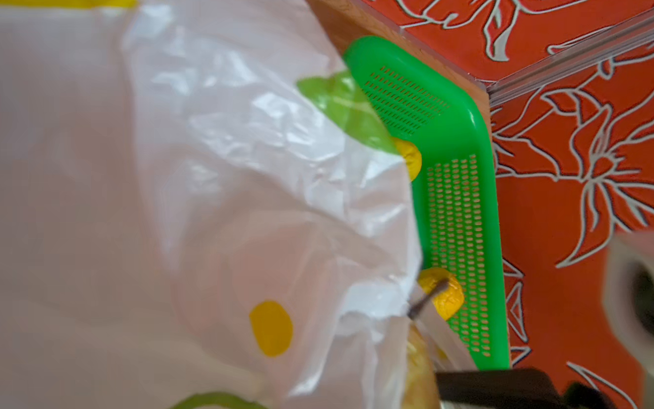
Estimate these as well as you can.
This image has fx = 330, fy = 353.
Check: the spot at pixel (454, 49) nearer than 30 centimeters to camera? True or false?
false
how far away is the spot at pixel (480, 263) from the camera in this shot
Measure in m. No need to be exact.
approx. 0.44 meters
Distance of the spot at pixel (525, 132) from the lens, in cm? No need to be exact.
approx. 70 centimeters
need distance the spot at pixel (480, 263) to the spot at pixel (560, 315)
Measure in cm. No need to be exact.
approx. 30 centimeters
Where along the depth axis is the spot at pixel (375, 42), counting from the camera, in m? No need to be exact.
approx. 0.35 meters
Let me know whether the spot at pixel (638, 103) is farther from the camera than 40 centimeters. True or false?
true
